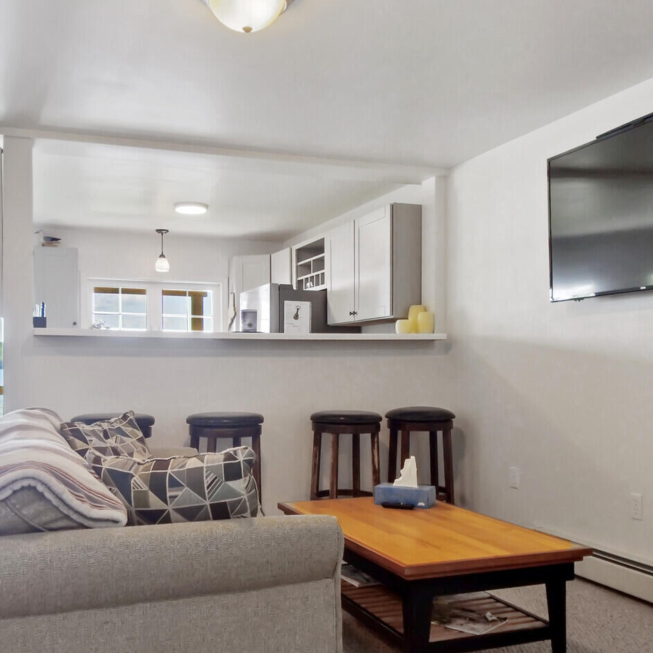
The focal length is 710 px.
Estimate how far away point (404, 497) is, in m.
2.889
